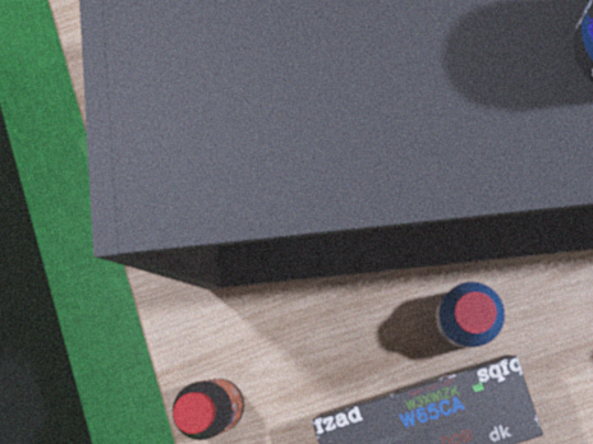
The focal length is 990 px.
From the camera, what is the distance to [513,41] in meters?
0.551

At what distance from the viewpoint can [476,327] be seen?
0.724 m

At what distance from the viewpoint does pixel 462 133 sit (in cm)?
54.7

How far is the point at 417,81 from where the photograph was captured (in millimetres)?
554

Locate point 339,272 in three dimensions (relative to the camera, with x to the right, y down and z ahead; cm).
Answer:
(3.7, 4.4, 86.0)

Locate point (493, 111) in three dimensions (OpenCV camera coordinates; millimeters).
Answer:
(110, -62, 547)

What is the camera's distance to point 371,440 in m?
0.764

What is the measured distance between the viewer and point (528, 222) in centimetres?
84.8

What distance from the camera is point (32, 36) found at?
1583mm

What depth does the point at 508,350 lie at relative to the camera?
2.788ft

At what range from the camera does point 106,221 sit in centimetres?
56.2
